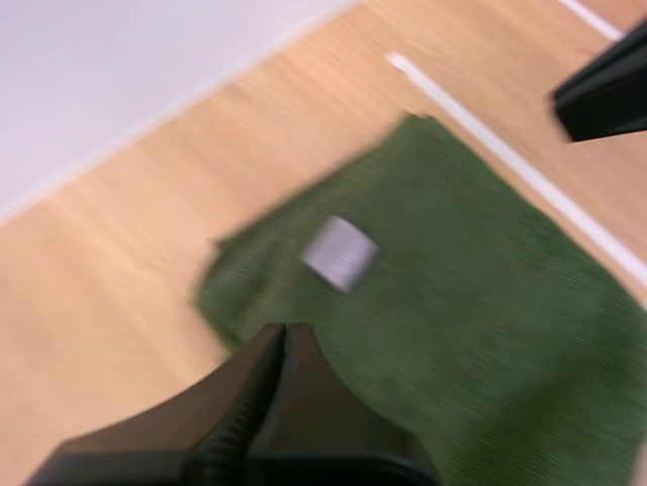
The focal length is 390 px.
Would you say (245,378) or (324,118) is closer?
(245,378)

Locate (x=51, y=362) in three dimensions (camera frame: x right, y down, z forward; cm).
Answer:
(-14.4, 6.3, 20.0)

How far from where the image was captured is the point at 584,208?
0.856 ft

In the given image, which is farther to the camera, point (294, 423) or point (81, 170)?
point (81, 170)

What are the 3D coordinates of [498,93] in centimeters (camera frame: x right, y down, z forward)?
(12.4, -10.8, 28.7)

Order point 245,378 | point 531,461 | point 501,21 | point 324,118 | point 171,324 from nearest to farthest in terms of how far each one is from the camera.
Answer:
point 245,378 < point 531,461 < point 171,324 < point 324,118 < point 501,21

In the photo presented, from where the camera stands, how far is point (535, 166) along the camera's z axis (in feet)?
0.88

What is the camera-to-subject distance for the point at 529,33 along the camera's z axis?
0.31 metres

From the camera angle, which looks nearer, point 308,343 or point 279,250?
point 308,343

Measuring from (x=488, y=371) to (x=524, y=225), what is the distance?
0.271ft

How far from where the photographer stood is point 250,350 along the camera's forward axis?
0.10 meters

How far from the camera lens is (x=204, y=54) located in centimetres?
26.4

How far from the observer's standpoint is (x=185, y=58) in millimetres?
262

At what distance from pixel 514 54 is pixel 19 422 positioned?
1.285 feet

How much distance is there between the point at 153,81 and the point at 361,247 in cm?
17.7

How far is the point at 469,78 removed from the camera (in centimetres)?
28.9

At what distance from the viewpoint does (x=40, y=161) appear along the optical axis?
0.741 ft

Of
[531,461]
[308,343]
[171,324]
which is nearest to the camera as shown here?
[308,343]

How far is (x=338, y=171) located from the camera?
0.24 metres

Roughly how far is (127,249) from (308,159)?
12.1cm

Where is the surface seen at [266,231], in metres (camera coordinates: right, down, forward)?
(-0.036, -0.005, 0.222)

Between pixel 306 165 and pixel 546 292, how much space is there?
0.16m

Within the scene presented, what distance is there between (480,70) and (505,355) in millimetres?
211
